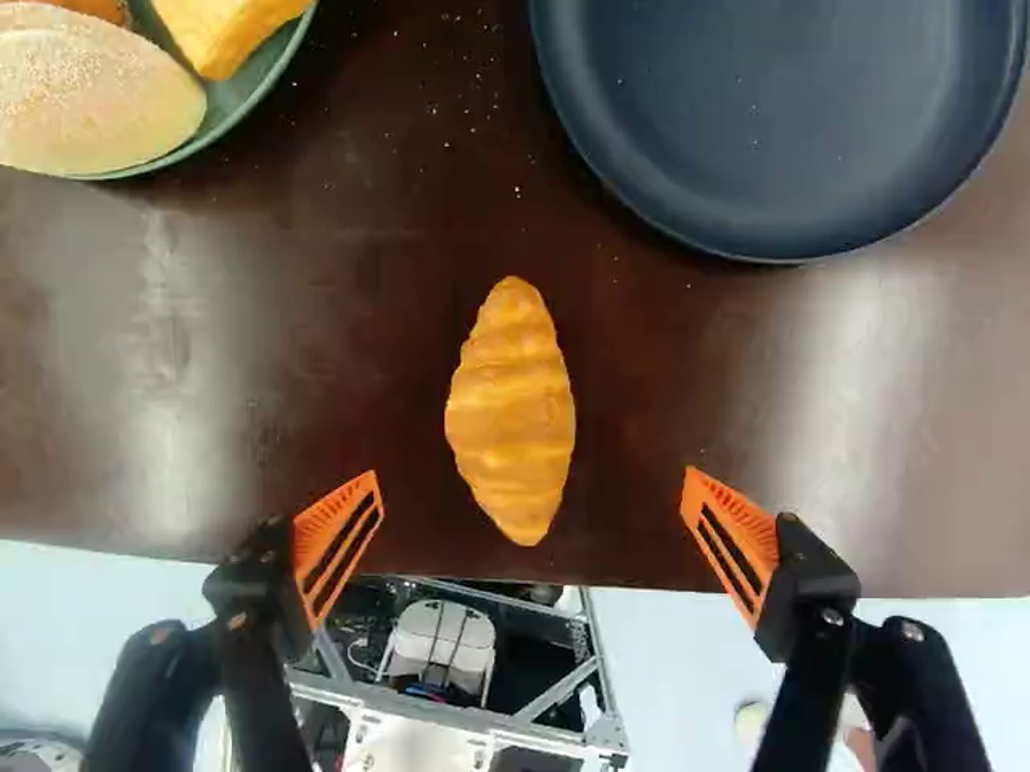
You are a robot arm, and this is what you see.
est. distance the dark plate at (770, 129) to the green plate at (234, 97)	11.1in
width across the croissant at (509, 417)	2.5in
the croissant at (509, 417) span	5.4in
depth reading for the green plate at (234, 97)	7.6in
